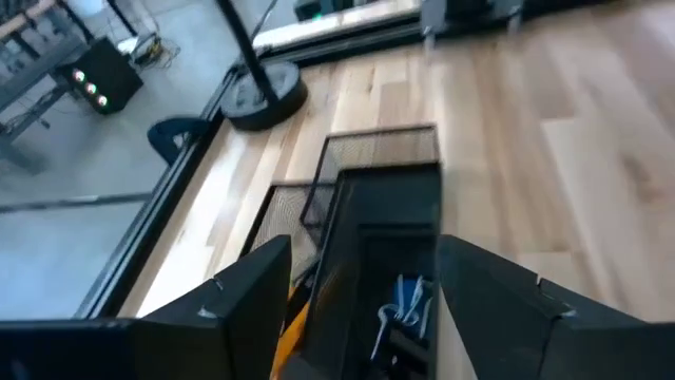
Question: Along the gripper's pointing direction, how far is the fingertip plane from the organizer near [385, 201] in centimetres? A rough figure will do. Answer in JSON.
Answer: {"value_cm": 21}

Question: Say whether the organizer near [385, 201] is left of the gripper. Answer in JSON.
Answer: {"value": false}

